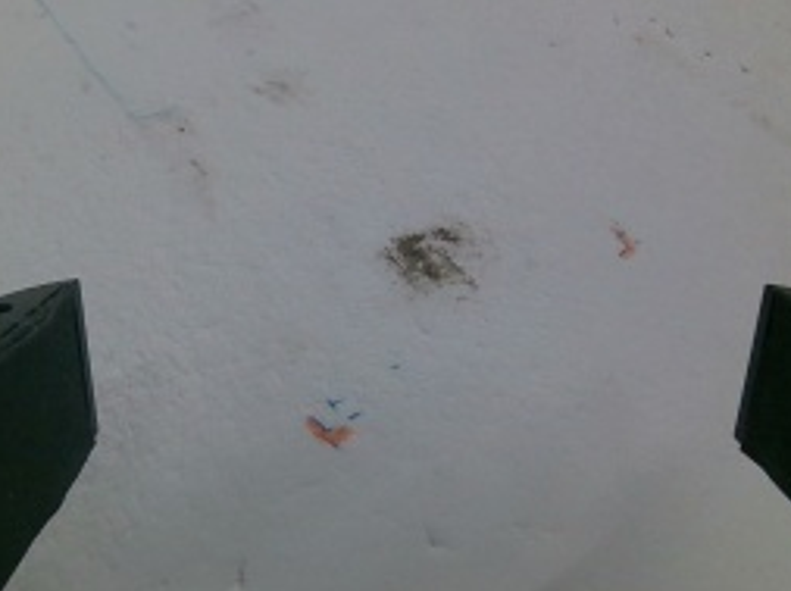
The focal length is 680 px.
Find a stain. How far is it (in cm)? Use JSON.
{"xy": [423, 251], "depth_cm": 16.7}
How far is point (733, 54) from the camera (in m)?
0.26
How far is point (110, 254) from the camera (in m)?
0.15
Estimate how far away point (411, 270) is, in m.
0.16
